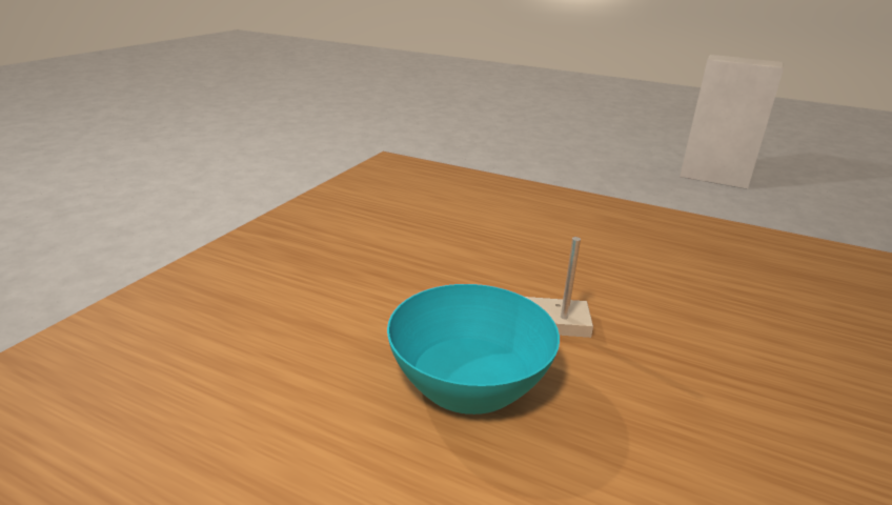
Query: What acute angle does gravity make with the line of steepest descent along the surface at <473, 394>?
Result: 17°
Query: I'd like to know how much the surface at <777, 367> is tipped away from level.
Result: 0°
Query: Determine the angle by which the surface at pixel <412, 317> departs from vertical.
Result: 23°
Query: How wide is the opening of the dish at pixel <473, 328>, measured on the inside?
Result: 4.1 inches
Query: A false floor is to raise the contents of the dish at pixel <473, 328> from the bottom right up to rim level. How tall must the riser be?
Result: 1.3 inches
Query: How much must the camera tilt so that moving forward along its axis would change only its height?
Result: 62°
